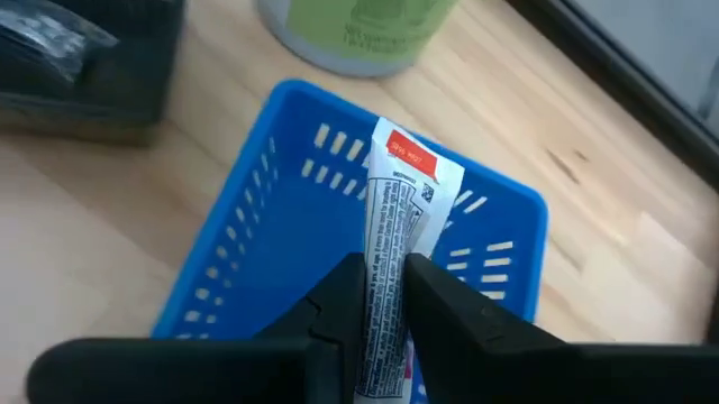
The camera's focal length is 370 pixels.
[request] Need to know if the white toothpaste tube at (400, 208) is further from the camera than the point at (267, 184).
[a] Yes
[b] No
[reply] [b] No
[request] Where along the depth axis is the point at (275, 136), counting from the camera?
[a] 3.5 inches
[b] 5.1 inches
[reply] [b] 5.1 inches
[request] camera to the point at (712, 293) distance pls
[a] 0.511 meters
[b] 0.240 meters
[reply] [b] 0.240 meters
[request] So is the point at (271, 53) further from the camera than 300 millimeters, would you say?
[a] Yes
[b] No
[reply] [b] No
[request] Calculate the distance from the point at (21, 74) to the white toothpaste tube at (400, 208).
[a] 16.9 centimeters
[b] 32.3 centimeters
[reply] [a] 16.9 centimeters
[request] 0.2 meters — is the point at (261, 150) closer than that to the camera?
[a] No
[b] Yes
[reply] [b] Yes
